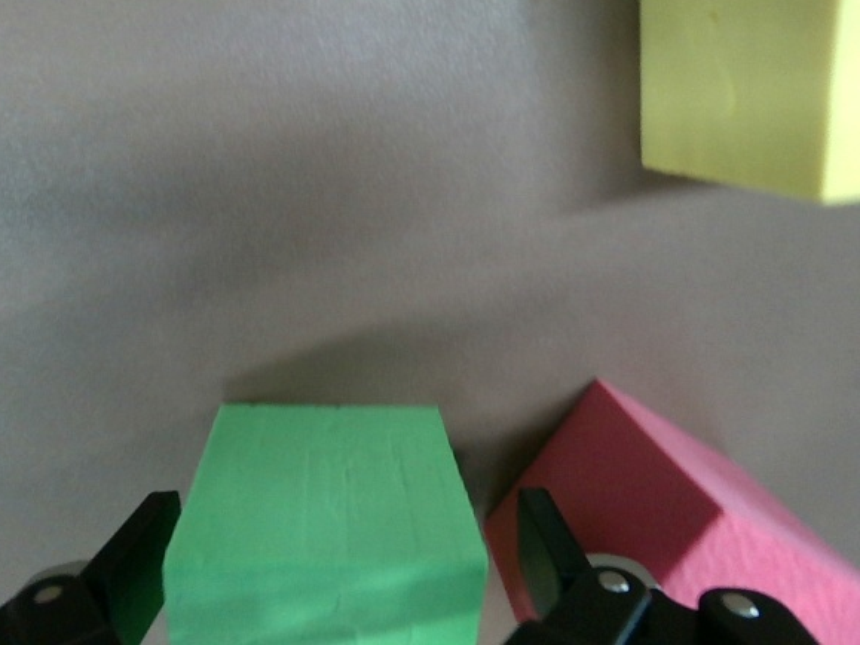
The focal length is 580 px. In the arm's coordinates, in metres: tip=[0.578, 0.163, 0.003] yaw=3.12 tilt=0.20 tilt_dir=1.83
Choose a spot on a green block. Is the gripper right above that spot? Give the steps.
Green block: pixel (327, 532)
Where the gripper would land: (350, 487)
Error right in the picture ≈ -0.004 m
Error up in the picture ≈ 0.027 m, after correcting for the viewing angle (in raw pixels, the point is below the landing spot)
Picture right, in the arm's axes = (cos(yaw), sin(yaw)) = (cos(3.12), sin(3.12)) = (-1.000, 0.022)
Picture up, in the arm's axes = (-sin(yaw), cos(yaw)) = (-0.022, -1.000)
Move = error right · picture right + error up · picture up = -0.004 · (-1.000, 0.022) + 0.027 · (-0.022, -1.000) = (0.003, -0.027) m
Goal = tip + move = (0.578, 0.163) + (0.003, -0.027) = (0.581, 0.136) m
Length of the move = √(0.003² + (-0.027)²) = 0.027 m
Lined up (within 0.02 m)? 0.027 ≥ 0.02, so no
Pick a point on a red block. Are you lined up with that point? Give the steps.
Red block: pixel (646, 495)
Where the gripper would land: (350, 487)
Error right in the picture ≈ 0.069 m
Error up in the picture ≈ 0.021 m
Picture right, in the arm's axes = (cos(yaw), sin(yaw)) = (cos(3.12), sin(3.12)) = (-1.000, 0.022)
Picture up, in the arm's axes = (-sin(yaw), cos(yaw)) = (-0.022, -1.000)
Move = error right · picture right + error up · picture up = 0.069 · (-1.000, 0.022) + 0.021 · (-0.022, -1.000) = (-0.069, -0.019) m
Goal = tip + move = (0.578, 0.163) + (-0.069, -0.019) = (0.509, 0.144) m
Length of the move = √((-0.069)² + (-0.019)²) = 0.072 m
Lined up (within 0.02 m)? 0.072 ≥ 0.02, so no
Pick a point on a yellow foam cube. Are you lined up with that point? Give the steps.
Yellow foam cube: pixel (749, 12)
Where the gripper would land: (350, 487)
Error right in the picture ≈ 0.074 m
Error up in the picture ≈ 0.123 m
Picture right, in the arm's axes = (cos(yaw), sin(yaw)) = (cos(3.12), sin(3.12)) = (-1.000, 0.022)
Picture up, in the arm's axes = (-sin(yaw), cos(yaw)) = (-0.022, -1.000)
Move = error right · picture right + error up · picture up = 0.074 · (-1.000, 0.022) + 0.123 · (-0.022, -1.000) = (-0.077, -0.121) m
Goal = tip + move = (0.578, 0.163) + (-0.077, -0.121) = (0.501, 0.042) m
Length of the move = √((-0.077)² + (-0.121)²) = 0.143 m
Lined up (within 0.02 m)? 0.143 ≥ 0.02, so no
